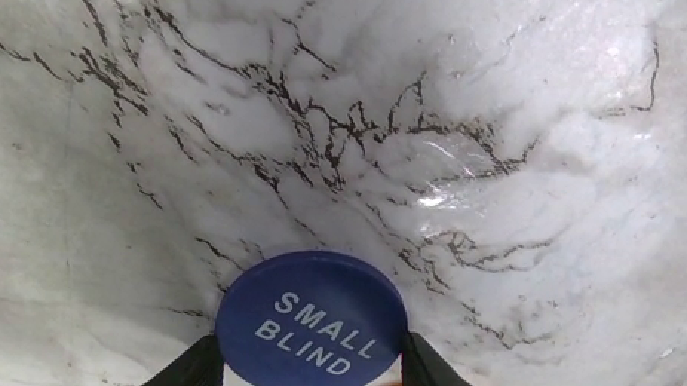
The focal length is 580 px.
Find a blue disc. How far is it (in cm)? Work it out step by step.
Pixel: (310, 322)
Edge pixels: (215, 324), (407, 324)
Size in the image = 407 - 215 = 192 px
Physical size ≈ 4.7 cm
Depth = focal length * physical size / size in the image = 580 * 4.7 / 192 = 14.2 cm
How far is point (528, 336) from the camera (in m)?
0.155
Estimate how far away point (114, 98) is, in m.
0.108
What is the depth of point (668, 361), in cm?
16.5
